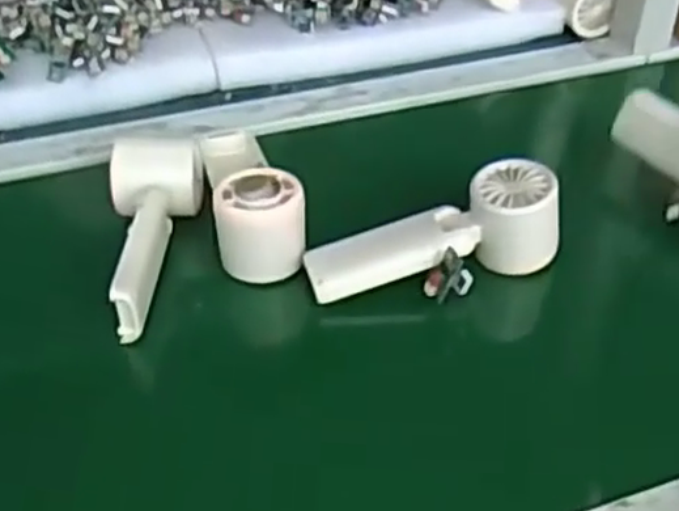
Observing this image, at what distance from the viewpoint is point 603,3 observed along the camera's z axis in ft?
2.599

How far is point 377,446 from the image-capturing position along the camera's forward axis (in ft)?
2.023

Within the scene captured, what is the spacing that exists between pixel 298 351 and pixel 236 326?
0.052m

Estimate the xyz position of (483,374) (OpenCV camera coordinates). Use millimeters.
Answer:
(105, 86, 632)

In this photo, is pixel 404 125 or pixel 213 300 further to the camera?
pixel 404 125

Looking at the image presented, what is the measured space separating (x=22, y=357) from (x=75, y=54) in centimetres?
24.1

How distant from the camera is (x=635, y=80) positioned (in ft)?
2.672

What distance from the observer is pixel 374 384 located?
2.052 feet

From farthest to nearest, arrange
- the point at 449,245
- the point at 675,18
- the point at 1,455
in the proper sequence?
the point at 675,18 > the point at 1,455 > the point at 449,245

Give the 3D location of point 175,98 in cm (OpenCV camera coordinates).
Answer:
(-13.5, -12.9, 73.3)

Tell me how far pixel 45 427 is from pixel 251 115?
0.296m

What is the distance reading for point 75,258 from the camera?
0.696m

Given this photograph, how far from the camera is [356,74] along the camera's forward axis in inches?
29.72

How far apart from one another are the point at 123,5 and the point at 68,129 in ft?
0.379

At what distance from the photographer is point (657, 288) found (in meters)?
0.626

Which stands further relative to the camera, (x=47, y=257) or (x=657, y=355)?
(x=47, y=257)

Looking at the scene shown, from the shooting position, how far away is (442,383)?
2.062 ft

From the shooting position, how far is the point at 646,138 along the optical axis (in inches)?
23.70

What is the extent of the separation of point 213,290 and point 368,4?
1.056 ft

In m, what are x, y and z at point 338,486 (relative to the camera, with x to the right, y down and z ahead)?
(-0.001, 0.160, 0.604)

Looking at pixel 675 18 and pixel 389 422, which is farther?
pixel 675 18

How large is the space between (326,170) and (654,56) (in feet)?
1.074

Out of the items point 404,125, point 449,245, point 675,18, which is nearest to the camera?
point 449,245
